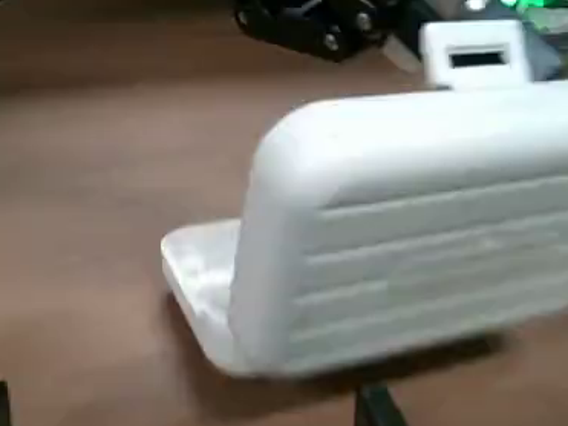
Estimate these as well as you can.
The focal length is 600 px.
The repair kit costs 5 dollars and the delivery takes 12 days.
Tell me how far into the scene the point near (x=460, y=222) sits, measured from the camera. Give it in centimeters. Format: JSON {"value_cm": 13.8}
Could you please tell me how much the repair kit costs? The repair kit costs 5 dollars.
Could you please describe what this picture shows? A white plastic object with rounded edges and ridged lines is seen up close above a brown surface, with dark mechanical parts and a green glow behind it.
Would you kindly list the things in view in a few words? White ridged plastic object, black mechanical parts, green light
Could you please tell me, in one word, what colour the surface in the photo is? Brown
